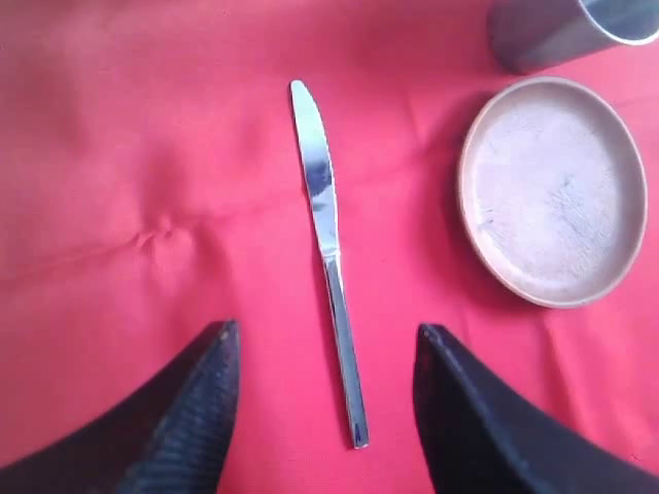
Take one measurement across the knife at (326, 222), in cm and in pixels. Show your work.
True span ≈ 21.0 cm
Edge pixels: (302, 81), (366, 445)
Span in pixels = √((366 - 302)² + (445 - 81)²) = 370 px
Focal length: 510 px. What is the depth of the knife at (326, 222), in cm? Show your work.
Depth = focal length × true span / span in pixels = 510 × 21.0 / 370 = 28.9 cm
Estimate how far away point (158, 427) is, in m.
0.073
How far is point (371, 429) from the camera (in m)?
0.289
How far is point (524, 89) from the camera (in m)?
0.330
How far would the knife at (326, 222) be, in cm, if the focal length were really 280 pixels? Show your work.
Depth = focal length × true span / span in pixels = 280 × 21.0 / 370 = 15.9 cm
